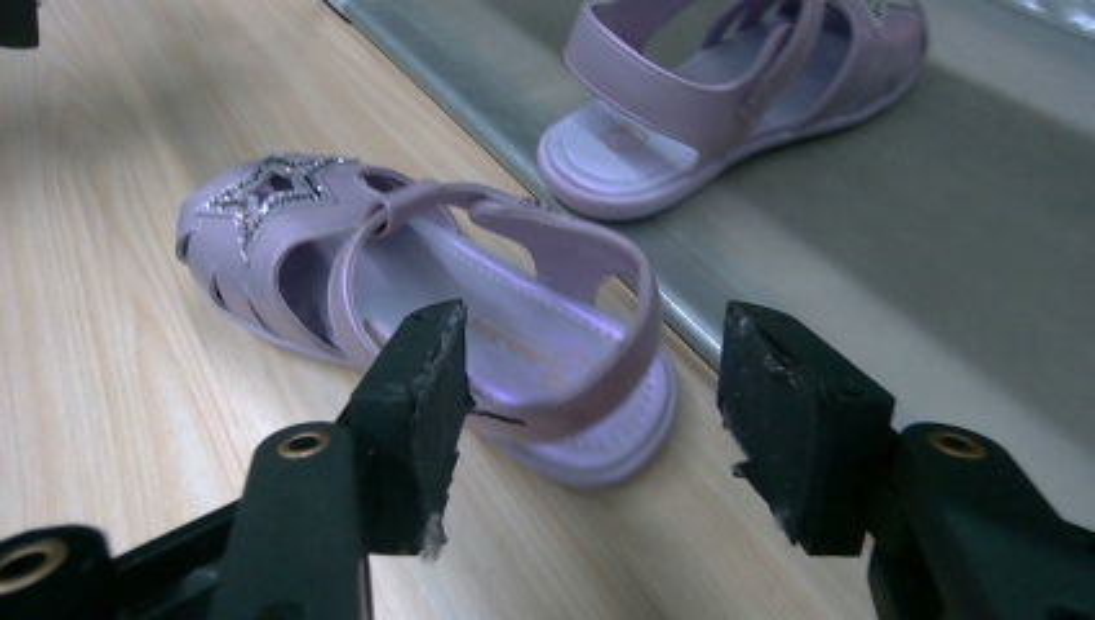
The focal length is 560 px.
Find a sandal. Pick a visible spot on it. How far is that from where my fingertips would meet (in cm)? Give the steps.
Where the fingertips would meet: pixel (590, 342), depth ≈ 11.2 cm
Sandal: pixel (321, 249), depth ≈ 15.8 cm
Ahead = object depth - fingertip depth = 15.8 - 11.2 = 4.6 cm
Right of the fingertips ≈ -7.2 cm
Down from the fingertips ≈ -2.3 cm
Total distance = √(ahead² + right² + down²) = √(4.6² + (-7.2)² + (-2.3)²) = 8.8 cm
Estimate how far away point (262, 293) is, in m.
0.162
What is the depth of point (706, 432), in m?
0.168
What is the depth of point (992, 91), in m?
0.237
